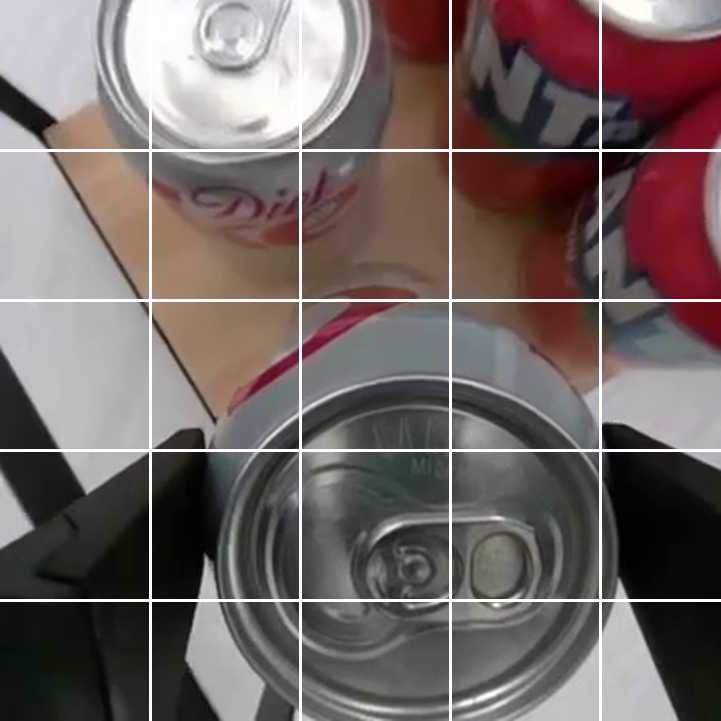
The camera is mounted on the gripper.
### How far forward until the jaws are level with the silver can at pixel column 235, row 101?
The remaining forward travel before the fingers are even with the silver can at pixel column 235, row 101 is 47 millimetres.

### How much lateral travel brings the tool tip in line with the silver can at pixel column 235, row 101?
The left-right offset of the silver can at pixel column 235, row 101 with respect to the end effector is 32 millimetres left.

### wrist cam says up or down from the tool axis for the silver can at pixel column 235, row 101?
In the gripper's camera frame, the direction toward the silver can at pixel column 235, row 101 is up.

